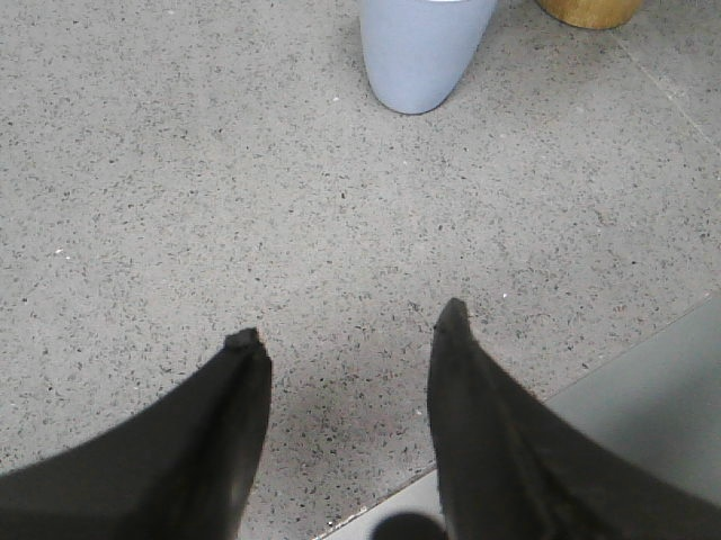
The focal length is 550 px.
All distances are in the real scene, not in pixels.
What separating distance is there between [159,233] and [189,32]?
6.06 inches

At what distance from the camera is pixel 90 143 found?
34.5 cm

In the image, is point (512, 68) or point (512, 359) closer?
point (512, 359)

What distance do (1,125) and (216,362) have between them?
33.1 centimetres

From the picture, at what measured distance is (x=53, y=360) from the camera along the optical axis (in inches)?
11.45

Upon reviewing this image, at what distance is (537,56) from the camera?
39.1cm

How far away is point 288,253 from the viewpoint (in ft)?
1.05

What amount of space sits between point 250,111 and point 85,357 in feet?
0.58

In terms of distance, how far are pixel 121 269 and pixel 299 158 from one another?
0.12m

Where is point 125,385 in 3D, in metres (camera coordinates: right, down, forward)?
(-0.122, 0.072, 0.287)

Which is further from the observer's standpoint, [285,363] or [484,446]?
[285,363]

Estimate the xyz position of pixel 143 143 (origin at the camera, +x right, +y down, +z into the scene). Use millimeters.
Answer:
(-136, -64, 347)

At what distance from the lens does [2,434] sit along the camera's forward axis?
27.5cm

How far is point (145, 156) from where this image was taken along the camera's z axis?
343 millimetres

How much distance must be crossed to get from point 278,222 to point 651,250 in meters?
0.22

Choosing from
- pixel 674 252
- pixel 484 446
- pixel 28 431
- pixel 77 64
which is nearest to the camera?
pixel 484 446

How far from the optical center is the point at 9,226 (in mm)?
320

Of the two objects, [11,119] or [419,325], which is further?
[11,119]

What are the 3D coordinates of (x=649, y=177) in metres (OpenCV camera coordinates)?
(0.183, -0.043, 0.354)

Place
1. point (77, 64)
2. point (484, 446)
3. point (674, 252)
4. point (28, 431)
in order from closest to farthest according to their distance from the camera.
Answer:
point (484, 446)
point (28, 431)
point (674, 252)
point (77, 64)

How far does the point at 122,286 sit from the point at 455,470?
254 millimetres

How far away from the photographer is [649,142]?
14.36 inches

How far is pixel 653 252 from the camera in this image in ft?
1.09
